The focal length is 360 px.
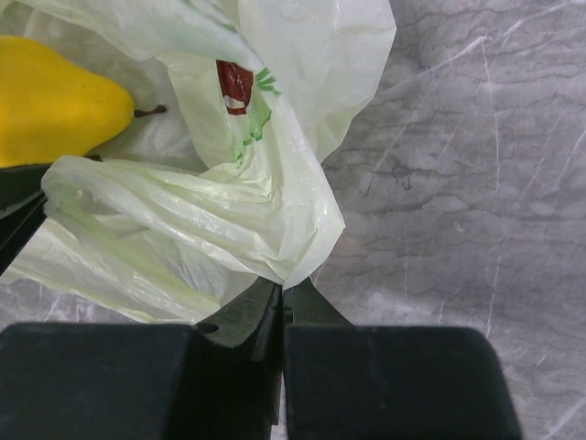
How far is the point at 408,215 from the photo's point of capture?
0.18 metres

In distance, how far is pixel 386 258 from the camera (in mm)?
191

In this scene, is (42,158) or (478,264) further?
(42,158)

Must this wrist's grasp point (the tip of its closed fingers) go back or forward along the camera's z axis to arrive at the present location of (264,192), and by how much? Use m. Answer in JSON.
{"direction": "back", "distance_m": 0.019}

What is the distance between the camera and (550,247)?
164mm

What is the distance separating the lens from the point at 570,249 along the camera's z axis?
16.2cm

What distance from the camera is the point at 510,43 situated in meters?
0.16

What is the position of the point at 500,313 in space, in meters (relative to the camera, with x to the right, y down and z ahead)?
(0.099, 0.048, 0.177)

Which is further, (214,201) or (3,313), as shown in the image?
(3,313)

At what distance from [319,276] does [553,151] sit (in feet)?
0.42

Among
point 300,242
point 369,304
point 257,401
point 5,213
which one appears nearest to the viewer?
point 257,401

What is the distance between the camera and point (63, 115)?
195 mm

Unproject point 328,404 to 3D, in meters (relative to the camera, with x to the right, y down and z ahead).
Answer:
(0.002, 0.015, 0.030)

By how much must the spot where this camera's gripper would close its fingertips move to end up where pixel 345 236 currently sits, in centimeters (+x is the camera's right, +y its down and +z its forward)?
(3.0, -0.9, 4.8)

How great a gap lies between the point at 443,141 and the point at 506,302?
0.08 meters

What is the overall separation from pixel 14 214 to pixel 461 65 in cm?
20.6

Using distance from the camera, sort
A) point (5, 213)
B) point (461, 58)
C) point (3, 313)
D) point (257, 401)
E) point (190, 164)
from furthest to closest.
1. point (3, 313)
2. point (190, 164)
3. point (461, 58)
4. point (5, 213)
5. point (257, 401)

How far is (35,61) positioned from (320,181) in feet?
0.59

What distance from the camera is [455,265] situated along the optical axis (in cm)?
18.0

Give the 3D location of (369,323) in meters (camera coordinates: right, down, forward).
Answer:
(0.039, 0.059, 0.201)

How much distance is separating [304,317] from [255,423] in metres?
0.02

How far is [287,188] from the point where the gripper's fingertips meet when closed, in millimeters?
38

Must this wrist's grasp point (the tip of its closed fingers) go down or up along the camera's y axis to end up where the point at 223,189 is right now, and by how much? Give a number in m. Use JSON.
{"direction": "up", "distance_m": 0.029}

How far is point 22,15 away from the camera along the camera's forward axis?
0.793ft

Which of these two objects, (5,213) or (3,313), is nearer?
(5,213)

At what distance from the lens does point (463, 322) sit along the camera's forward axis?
0.602 feet

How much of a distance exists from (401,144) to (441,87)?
0.03 metres
